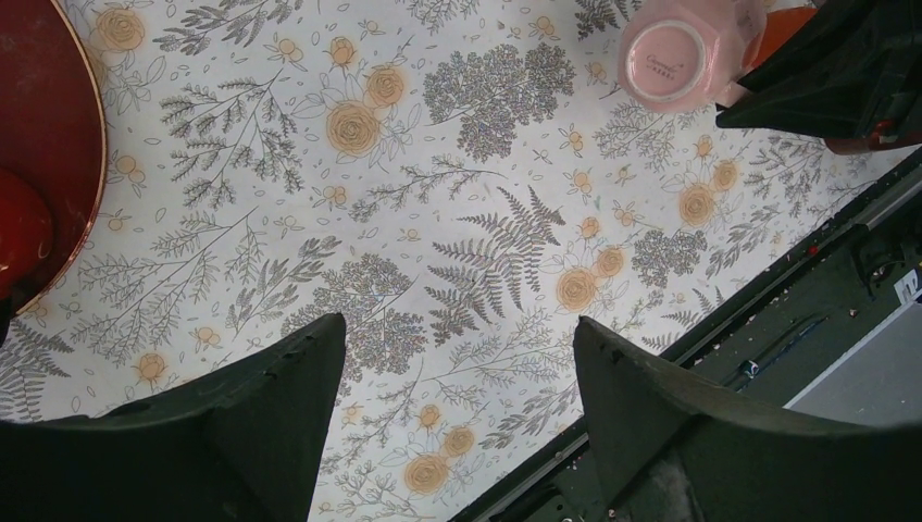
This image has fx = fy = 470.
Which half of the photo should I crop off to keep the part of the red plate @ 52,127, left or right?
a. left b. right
b
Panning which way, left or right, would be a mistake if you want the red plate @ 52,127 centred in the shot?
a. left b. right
b
